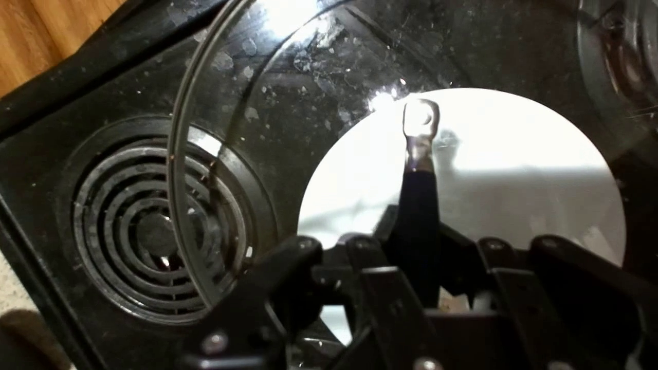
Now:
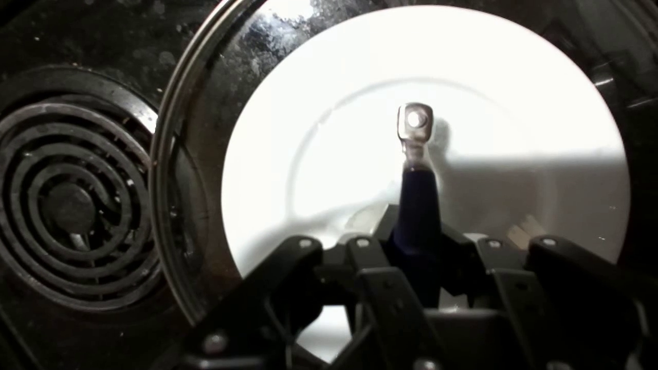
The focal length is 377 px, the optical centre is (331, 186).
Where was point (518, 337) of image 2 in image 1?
on the gripper
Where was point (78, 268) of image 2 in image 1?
[160, 286]
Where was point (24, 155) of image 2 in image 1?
[122, 189]
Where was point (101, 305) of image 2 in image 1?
[177, 318]
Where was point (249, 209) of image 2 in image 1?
hidden
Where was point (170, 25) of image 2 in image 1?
[256, 87]
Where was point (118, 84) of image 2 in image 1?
[206, 132]
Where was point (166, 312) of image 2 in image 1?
hidden
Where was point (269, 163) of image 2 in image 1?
[337, 202]
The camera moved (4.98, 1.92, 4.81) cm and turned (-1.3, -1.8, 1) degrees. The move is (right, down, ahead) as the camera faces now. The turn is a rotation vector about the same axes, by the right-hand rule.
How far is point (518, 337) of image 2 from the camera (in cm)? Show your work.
Match in image 1: it moves with the camera, so can't triangulate
Depth ≈ 7.7 cm
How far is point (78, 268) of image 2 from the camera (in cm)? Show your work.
Match in image 1: (160, 286)
Lens distortion: small
Without the rotation = (160, 286) rotated by (1.3, 1.8, -1) degrees = (177, 278)
Disparity in x = 177 - 78 = 99 px
Pixels from centre = 177 - 331 = -154 px
Depth = (focal length × move right - pixels from centre × move ahead) / disparity = (377 × 4.98 - (-154) × 4.81) / 99 = (1877.46 - (-740.74)) / 99 = 2618.2 / 99 = 26.4 cm
